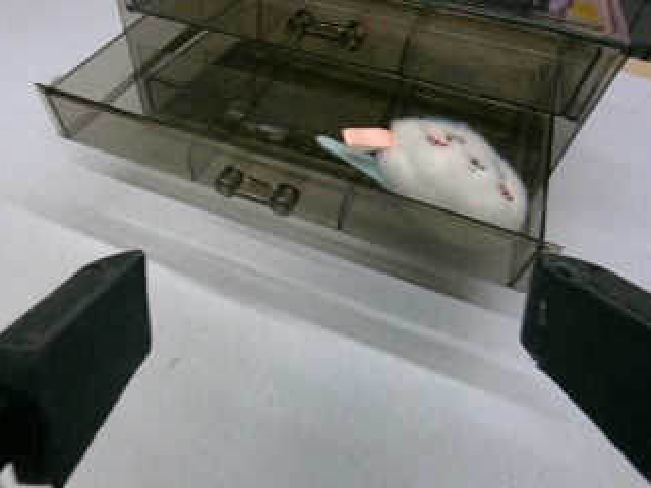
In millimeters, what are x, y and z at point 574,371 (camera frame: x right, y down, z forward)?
(47, 24, 87)

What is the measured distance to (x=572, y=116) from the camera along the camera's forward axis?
19.4cm

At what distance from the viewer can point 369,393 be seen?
0.179 metres

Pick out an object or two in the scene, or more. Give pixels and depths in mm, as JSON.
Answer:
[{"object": "white plush toy", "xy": [458, 167], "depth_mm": 164}]

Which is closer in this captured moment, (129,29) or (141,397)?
(141,397)

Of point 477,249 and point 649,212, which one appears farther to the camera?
point 649,212

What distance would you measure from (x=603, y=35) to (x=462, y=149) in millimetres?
66

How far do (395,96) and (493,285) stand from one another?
4.19 inches

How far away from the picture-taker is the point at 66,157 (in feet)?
0.818

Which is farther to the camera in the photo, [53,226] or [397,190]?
[53,226]

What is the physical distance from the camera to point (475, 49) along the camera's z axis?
0.187 meters

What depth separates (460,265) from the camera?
182mm

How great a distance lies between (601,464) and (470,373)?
54mm

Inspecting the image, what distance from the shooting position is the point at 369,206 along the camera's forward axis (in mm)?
174

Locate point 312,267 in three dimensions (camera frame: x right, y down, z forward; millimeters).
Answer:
(-7, 11, 217)

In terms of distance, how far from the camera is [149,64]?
0.785 ft

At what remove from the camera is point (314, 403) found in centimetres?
17.3

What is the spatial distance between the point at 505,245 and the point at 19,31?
40.4 centimetres
